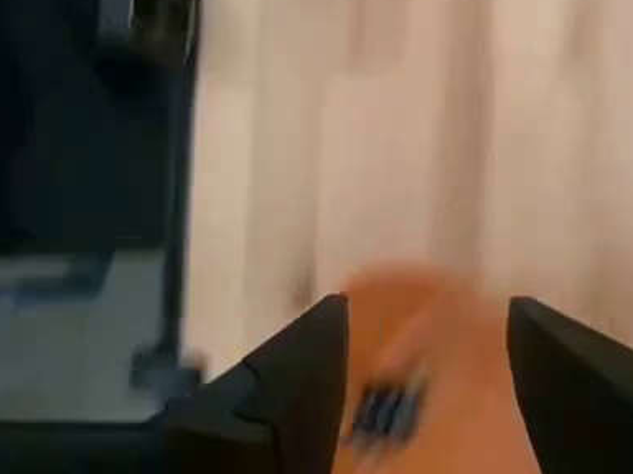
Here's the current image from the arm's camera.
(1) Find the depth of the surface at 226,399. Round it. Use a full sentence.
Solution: The surface at 226,399 sits 7cm from the camera.
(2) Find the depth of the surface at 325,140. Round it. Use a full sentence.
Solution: The surface at 325,140 sits 31cm from the camera.
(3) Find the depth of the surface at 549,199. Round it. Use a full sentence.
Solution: The surface at 549,199 sits 25cm from the camera.
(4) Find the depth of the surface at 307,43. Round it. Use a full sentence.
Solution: The surface at 307,43 sits 32cm from the camera.
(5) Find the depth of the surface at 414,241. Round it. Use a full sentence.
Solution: The surface at 414,241 sits 28cm from the camera.
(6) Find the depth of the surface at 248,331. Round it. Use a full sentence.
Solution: The surface at 248,331 sits 33cm from the camera.
